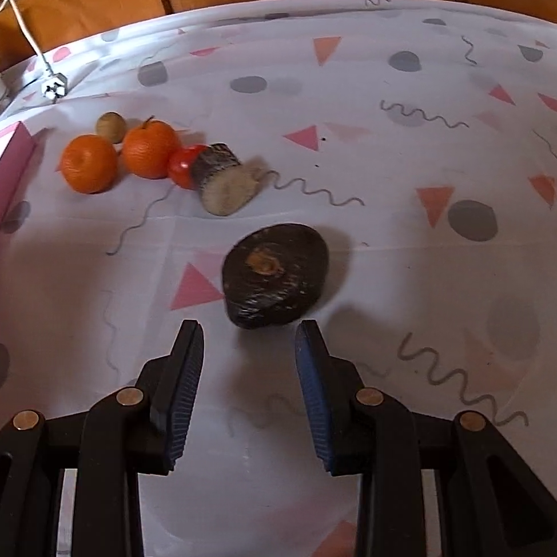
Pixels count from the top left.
From the image, the width of the dark round fruit at (x=273, y=274) is estimated at 1.7 in.
Along the camera's viewing axis, the small tan fruit at (x=111, y=126) is 9.9 in out.
The patterned cloth at (x=492, y=175) and the small red tomato at (x=181, y=160) are 7.6 in apart.
